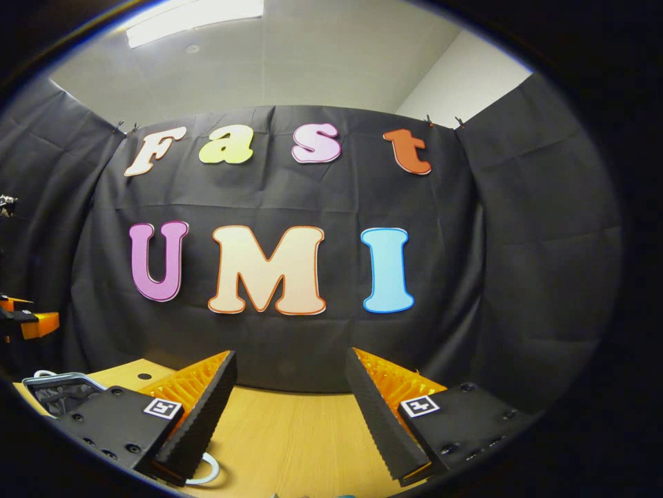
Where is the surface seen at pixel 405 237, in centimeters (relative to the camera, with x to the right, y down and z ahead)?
(27.6, -4.8, 78.7)

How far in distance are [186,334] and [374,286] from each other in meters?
0.68

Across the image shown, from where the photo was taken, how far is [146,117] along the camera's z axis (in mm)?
1535

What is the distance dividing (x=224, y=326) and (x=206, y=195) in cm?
54.0

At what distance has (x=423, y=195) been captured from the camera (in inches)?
32.98

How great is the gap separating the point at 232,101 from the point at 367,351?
276.4 centimetres

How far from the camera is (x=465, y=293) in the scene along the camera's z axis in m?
0.78

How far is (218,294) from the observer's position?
62.9 centimetres

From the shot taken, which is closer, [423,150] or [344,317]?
[344,317]

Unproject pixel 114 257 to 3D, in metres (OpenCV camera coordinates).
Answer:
(-0.855, 0.033, 0.568)

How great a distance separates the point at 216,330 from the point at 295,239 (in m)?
0.44

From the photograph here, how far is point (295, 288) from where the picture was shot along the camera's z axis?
0.70m

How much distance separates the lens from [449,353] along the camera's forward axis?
743 millimetres

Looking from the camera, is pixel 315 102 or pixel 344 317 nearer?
pixel 344 317

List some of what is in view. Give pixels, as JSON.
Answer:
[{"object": "suitcase", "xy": [59, 389]}, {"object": "bare wooden table", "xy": [293, 428]}]

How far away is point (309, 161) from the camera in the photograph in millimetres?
817

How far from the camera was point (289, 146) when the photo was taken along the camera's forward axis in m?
0.82

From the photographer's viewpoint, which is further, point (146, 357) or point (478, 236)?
point (478, 236)
